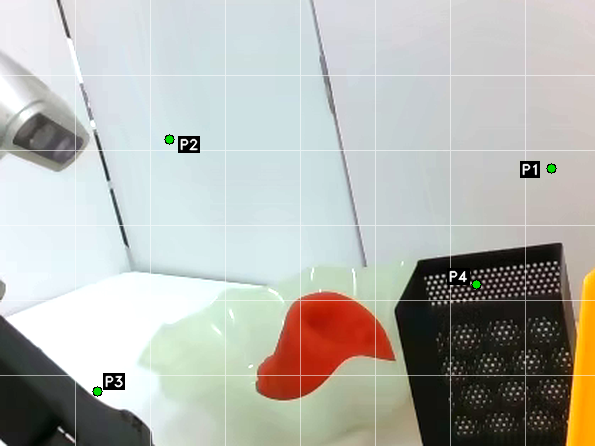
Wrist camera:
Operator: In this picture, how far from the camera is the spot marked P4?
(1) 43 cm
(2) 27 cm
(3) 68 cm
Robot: 1
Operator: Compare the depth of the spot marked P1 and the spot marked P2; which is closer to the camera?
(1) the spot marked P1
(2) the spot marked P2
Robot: 1
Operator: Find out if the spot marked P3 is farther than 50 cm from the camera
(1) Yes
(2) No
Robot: 1
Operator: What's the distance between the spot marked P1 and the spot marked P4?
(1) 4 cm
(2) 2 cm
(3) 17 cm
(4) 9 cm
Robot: 3
